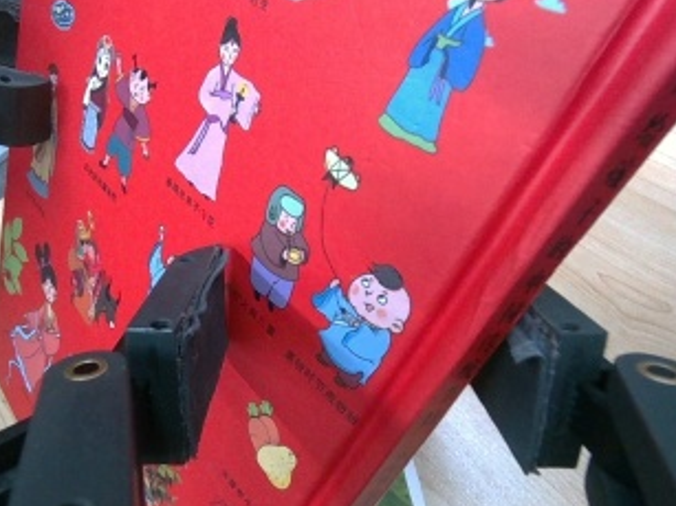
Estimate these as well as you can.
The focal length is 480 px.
camera range to the spot at pixel (104, 152) = 4.8 in
the spot at pixel (467, 62) z distance from camera = 2.4 in
lens-to-spot at pixel (300, 108) distance = 3.1 in
the spot at pixel (326, 487) camera distance = 3.3 in
